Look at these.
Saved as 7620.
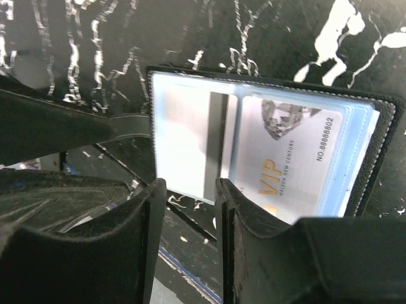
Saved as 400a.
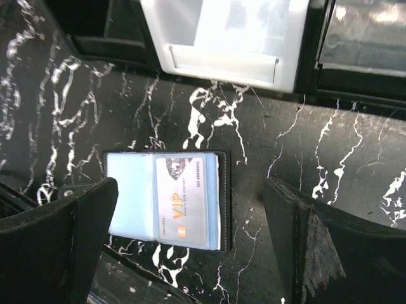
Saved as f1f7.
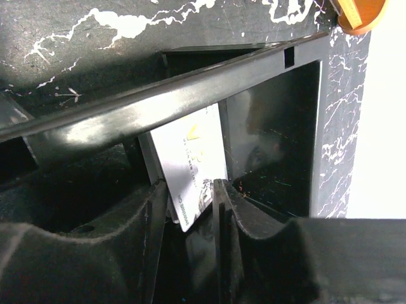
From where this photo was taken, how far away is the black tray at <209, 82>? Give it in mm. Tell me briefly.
Estimated at 71 millimetres.
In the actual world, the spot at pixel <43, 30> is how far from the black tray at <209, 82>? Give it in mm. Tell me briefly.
It comes to 84 millimetres.
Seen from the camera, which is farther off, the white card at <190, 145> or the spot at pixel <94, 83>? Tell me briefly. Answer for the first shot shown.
It's the spot at pixel <94, 83>.
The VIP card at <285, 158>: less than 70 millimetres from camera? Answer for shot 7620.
no
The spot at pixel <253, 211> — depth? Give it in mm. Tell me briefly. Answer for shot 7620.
That's 92 millimetres.
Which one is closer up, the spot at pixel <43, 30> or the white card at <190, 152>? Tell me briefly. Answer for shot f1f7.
The spot at pixel <43, 30> sits closer.
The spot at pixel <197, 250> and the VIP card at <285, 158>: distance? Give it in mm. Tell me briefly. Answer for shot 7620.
149 millimetres
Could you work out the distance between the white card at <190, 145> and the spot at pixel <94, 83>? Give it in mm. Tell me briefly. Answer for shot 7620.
About 119 millimetres apart.
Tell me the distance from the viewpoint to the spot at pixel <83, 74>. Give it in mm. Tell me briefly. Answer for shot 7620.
Around 234 millimetres.
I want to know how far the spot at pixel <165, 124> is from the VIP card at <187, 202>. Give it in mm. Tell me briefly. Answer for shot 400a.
Somewhere around 87 millimetres.
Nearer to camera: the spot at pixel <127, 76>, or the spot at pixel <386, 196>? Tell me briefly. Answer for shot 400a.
The nearer one is the spot at pixel <386, 196>.
